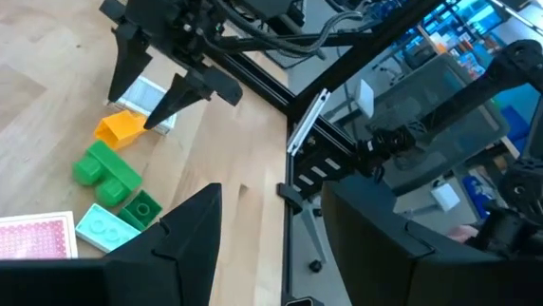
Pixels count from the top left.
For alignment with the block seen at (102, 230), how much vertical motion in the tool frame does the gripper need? down by 5.0 inches
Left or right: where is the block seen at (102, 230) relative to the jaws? left
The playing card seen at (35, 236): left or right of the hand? left
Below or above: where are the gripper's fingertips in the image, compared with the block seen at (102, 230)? above
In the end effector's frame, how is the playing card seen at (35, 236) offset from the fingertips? left by 7.1 inches, then down by 4.1 inches, then forward by 4.3 inches
